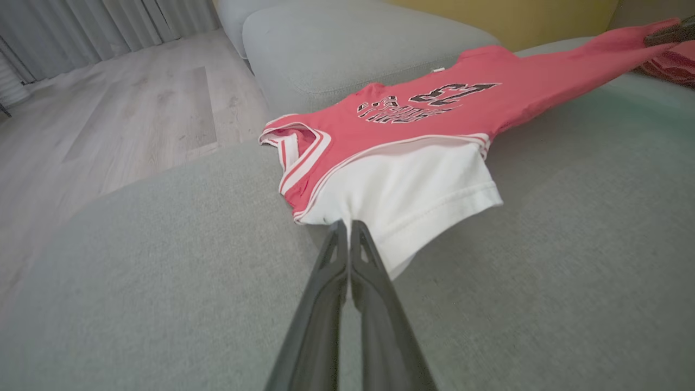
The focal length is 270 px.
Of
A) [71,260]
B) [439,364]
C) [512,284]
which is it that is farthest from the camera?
[71,260]

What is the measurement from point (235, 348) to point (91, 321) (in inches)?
5.24

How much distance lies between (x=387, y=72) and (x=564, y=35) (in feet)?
1.610

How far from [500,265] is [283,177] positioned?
7.74 inches

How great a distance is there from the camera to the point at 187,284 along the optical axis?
0.678 ft

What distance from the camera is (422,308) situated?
17.2 cm

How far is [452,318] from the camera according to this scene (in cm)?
16.6

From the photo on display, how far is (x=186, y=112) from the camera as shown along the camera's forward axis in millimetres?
1366

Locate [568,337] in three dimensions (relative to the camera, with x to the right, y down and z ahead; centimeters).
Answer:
(13.2, 7.8, 15.3)

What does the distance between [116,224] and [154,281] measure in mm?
120

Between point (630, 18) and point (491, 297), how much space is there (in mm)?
1014

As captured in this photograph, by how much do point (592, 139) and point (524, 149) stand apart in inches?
2.89

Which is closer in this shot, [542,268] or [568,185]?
[542,268]

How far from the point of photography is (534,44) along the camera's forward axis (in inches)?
25.82

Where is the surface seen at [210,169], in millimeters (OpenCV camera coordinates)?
(-169, -47, 326)

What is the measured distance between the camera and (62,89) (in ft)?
6.693

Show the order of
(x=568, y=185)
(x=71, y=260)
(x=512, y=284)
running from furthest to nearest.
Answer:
(x=71, y=260)
(x=568, y=185)
(x=512, y=284)

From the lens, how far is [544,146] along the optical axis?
0.258 metres

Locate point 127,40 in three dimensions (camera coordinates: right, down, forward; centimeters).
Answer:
(-224.1, -170.1, 257.2)

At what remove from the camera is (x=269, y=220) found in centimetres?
23.9

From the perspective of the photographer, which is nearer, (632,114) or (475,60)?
(632,114)

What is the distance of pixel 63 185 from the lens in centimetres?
103.0

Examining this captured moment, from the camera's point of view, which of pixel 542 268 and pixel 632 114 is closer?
pixel 542 268
